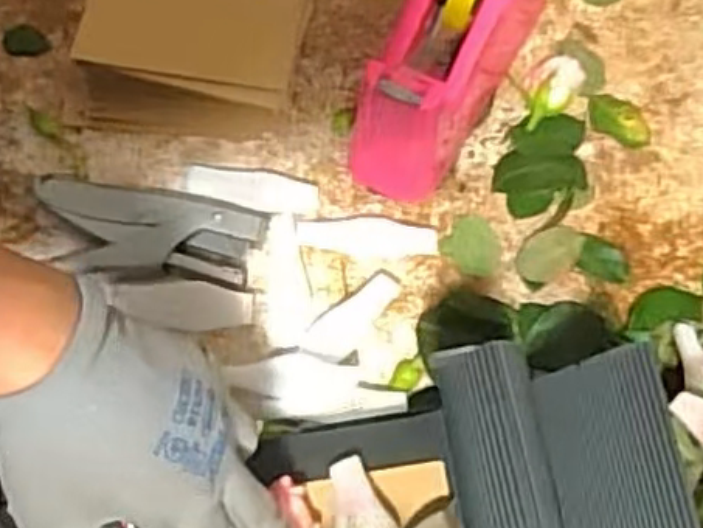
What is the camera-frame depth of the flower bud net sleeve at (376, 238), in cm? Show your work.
Edge pixels: (297, 238), (438, 238)
Actual size parallel to the image plane ≈ 9.2 cm
Size in the image = 438 − 297 = 141 px
Focal length ≈ 940 px
Depth = focal length × actual size ÷ size in the image = 940 × 9.2 ÷ 141 = 61.3 cm
